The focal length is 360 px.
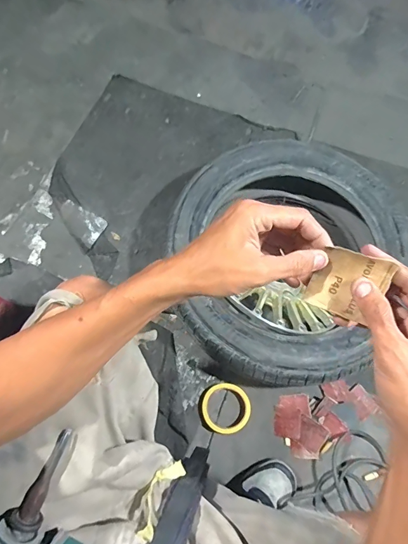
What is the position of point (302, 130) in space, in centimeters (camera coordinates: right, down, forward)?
(27.9, -39.9, 99.9)

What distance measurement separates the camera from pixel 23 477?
34.6 cm

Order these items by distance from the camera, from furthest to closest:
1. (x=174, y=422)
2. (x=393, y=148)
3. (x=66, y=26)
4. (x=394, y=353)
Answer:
1. (x=66, y=26)
2. (x=393, y=148)
3. (x=174, y=422)
4. (x=394, y=353)

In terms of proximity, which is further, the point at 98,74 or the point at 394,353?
the point at 98,74

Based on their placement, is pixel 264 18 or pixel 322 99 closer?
pixel 322 99

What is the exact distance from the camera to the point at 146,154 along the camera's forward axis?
0.961m

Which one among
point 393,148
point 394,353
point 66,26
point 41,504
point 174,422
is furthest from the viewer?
point 66,26

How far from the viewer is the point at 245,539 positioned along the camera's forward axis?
0.386m

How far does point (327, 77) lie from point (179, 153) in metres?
0.528

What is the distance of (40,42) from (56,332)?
1.154m

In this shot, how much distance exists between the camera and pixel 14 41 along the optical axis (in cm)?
109.2

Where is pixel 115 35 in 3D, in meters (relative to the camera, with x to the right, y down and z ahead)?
(-0.269, -0.723, 1.087)

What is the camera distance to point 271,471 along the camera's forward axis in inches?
26.20

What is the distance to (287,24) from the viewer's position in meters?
1.150

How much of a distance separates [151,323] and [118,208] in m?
0.313

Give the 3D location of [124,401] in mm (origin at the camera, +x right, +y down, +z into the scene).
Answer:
(-90, 147, 408)

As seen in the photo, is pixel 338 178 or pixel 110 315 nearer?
pixel 110 315

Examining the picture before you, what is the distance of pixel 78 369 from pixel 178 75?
0.999 meters

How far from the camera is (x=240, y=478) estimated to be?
70.4 cm

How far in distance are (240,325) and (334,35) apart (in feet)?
3.473

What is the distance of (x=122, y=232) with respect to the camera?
0.878 meters

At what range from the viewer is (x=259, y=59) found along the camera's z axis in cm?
107.9

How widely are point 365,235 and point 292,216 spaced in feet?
2.013
